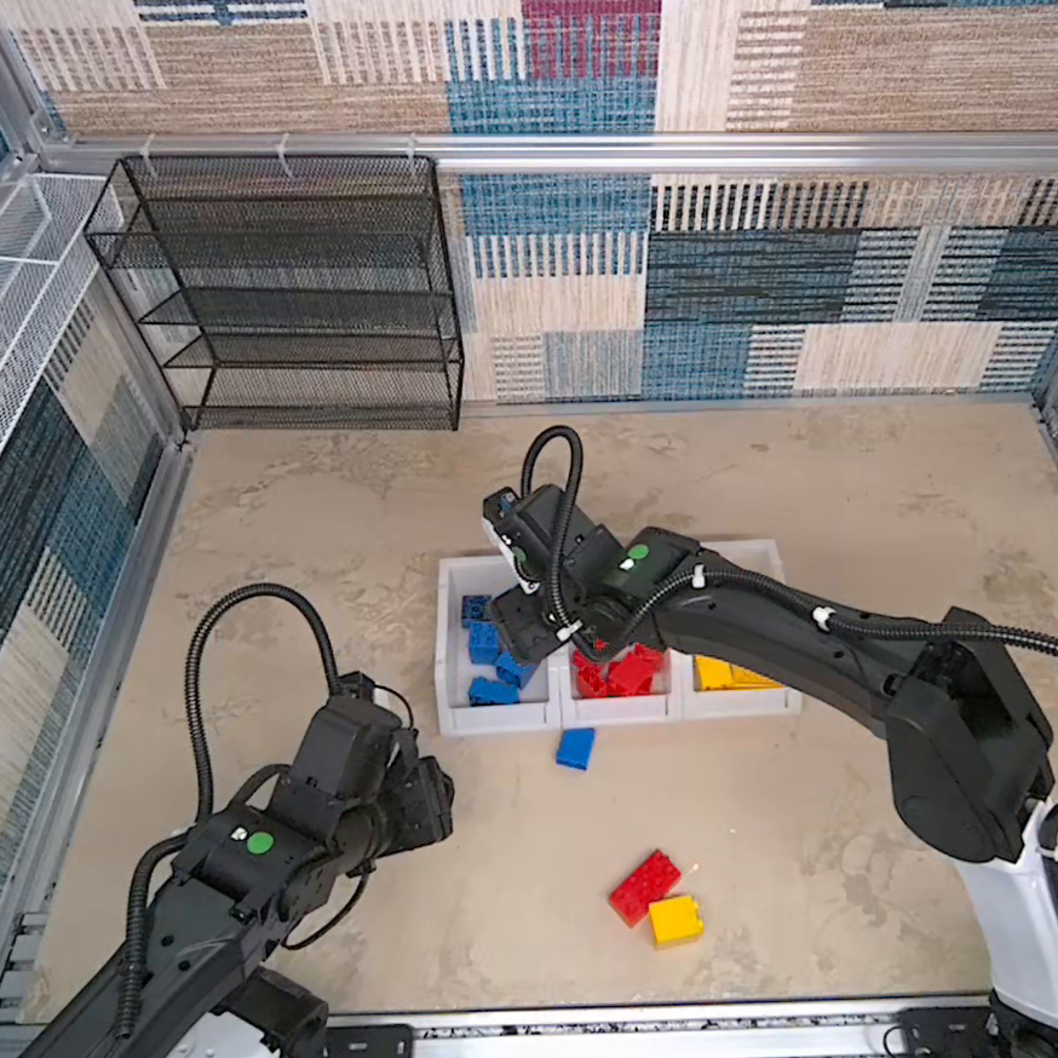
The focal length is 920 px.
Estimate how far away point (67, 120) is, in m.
0.939
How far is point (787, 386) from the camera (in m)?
1.264
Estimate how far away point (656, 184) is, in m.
1.022
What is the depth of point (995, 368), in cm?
123.7
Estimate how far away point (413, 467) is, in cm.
117.1
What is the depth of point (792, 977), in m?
0.796
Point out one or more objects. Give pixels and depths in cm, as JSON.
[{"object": "yellow lego", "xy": [677, 918], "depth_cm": 80.6}, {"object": "black wire shelf rack", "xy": [272, 291], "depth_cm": 111.4}]
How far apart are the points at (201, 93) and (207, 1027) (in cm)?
82.9
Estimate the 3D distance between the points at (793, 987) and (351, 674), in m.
0.465
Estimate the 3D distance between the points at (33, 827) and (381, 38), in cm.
86.3
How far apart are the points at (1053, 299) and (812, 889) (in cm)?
77.9
